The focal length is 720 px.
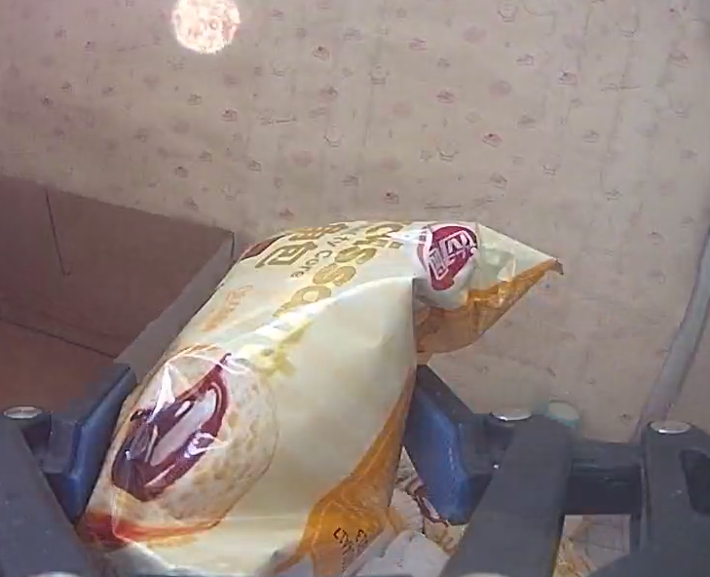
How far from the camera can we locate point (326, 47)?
1.296 feet

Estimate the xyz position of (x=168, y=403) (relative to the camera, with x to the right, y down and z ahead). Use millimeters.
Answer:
(-27, 17, 105)

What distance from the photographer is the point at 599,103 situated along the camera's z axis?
36.9cm

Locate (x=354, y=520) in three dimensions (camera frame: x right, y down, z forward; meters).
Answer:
(0.000, 0.036, 0.109)

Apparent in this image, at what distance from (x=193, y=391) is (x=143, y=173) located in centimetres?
38.0

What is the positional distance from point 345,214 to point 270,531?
34.2 cm

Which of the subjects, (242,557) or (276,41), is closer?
(242,557)

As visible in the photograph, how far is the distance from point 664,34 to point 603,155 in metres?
0.074

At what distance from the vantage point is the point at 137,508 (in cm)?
9.5

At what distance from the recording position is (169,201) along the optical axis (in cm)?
46.0

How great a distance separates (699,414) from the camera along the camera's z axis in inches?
15.76

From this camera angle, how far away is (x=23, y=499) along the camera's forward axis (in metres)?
0.071

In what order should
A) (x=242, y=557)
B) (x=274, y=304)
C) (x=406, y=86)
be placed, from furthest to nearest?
(x=406, y=86) → (x=274, y=304) → (x=242, y=557)

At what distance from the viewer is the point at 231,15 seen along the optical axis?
1.316ft

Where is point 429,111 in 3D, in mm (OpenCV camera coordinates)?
(43, -97, 396)

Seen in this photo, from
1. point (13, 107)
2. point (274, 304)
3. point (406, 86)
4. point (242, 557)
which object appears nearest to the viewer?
point (242, 557)

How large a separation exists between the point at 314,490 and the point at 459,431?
0.023m

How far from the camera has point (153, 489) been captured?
96mm

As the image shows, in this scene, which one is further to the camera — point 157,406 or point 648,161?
point 648,161

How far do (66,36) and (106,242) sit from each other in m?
0.140

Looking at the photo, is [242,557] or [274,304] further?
[274,304]

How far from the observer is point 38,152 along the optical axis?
471mm
